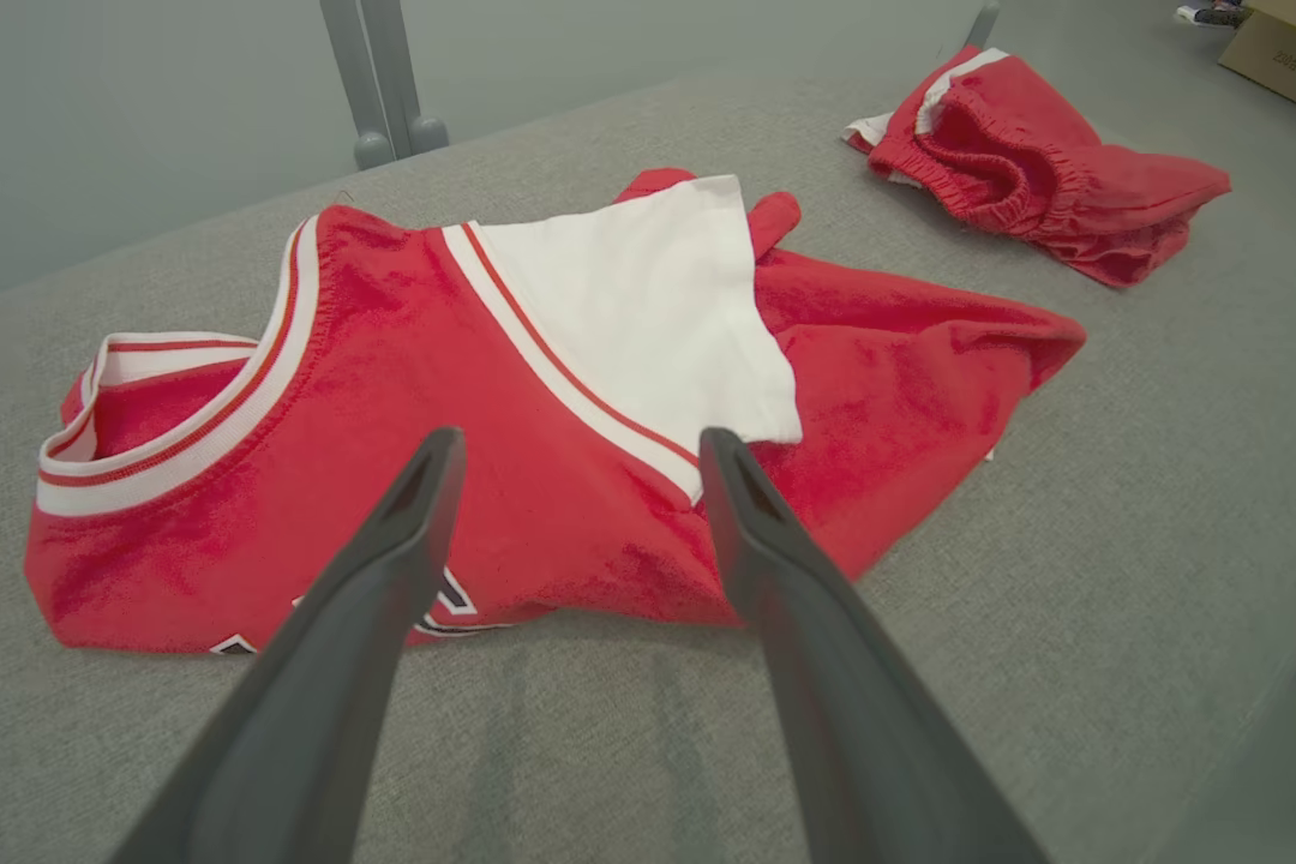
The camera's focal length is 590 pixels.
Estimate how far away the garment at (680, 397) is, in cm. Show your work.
Physical size ≈ 39.0 cm
Edge pixels: (57, 433), (1048, 377)
Size in the image = √((1048 − 57)² + (433 − 377)²) = 993 px
Depth = focal length × physical size / size in the image = 590 × 39.0 / 993 = 23.2 cm
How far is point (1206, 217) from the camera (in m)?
0.361
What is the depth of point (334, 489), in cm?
19.6
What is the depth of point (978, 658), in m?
0.202
